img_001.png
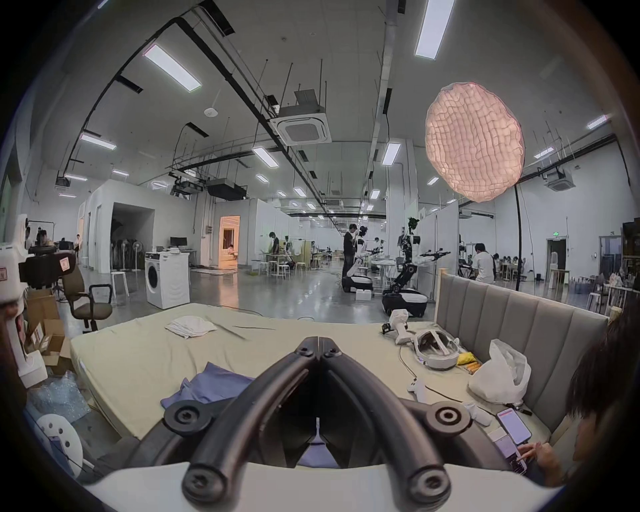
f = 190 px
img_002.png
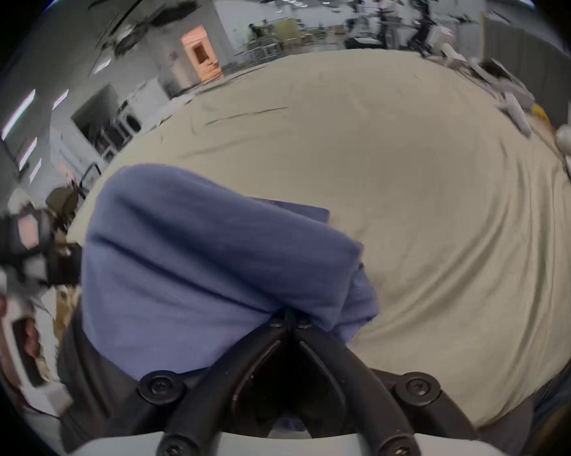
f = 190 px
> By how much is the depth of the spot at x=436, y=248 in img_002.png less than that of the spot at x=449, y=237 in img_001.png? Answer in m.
2.48 meters
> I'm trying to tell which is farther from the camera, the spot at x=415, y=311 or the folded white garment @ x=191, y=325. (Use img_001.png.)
The spot at x=415, y=311
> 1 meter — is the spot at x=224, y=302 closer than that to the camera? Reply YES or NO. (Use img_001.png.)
NO
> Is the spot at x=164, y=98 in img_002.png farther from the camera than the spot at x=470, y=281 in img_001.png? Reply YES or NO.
YES
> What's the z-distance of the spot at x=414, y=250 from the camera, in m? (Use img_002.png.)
0.10 meters
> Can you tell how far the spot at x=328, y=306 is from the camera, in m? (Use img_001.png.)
3.27 meters
